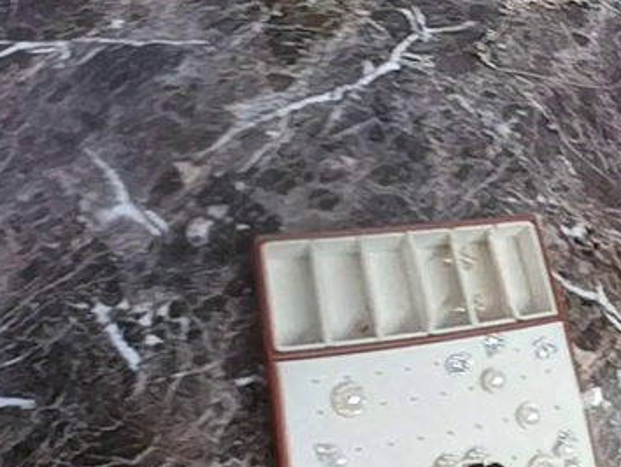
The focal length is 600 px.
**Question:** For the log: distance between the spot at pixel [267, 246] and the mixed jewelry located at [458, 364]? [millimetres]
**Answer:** approx 107 mm

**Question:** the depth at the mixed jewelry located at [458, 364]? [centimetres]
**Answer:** 27.5 cm from the camera.

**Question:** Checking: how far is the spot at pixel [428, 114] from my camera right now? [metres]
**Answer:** Depth: 0.368 m.

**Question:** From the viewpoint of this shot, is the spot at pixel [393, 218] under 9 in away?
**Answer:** no

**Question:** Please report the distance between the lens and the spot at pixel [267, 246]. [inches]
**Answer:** It's 11.4 in away.

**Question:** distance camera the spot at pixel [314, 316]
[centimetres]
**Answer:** The spot at pixel [314, 316] sits about 27.9 cm away.

